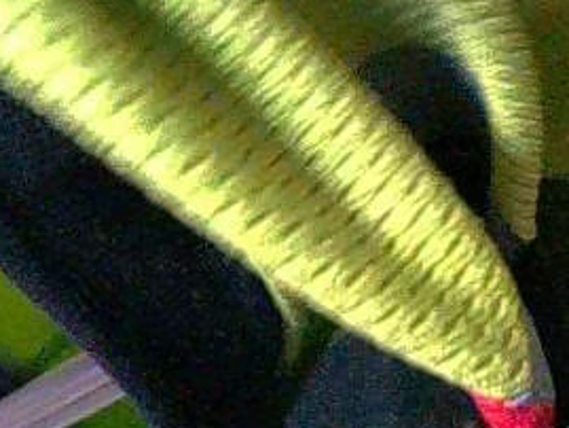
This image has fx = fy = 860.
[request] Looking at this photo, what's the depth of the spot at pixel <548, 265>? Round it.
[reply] Approximately 6 cm.
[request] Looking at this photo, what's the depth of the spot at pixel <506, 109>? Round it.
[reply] Approximately 6 cm.
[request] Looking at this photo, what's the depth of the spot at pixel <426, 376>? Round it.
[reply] Approximately 6 cm.
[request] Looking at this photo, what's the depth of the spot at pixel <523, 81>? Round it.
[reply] Approximately 6 cm.
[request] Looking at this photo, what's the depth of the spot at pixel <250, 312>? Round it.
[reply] Approximately 10 cm.
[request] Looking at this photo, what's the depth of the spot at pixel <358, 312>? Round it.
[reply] Approximately 6 cm.
